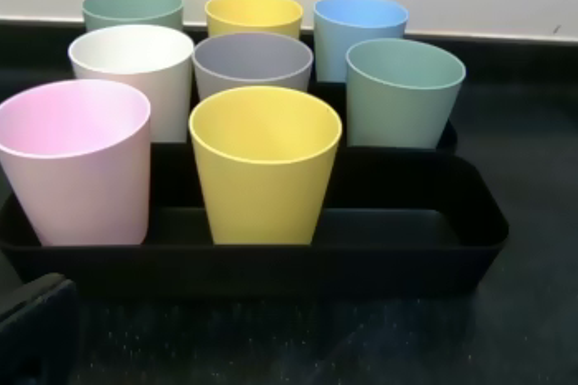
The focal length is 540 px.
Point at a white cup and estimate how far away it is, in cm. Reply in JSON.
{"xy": [136, 55], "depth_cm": 36.0}
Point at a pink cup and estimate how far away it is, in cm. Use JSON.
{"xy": [70, 128], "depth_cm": 27.9}
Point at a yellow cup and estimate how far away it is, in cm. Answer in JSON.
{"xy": [268, 129], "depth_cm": 29.5}
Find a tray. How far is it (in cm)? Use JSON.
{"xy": [380, 230], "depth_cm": 33.5}
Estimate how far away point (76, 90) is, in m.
0.277
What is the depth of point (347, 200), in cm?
34.6
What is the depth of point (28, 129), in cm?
26.0
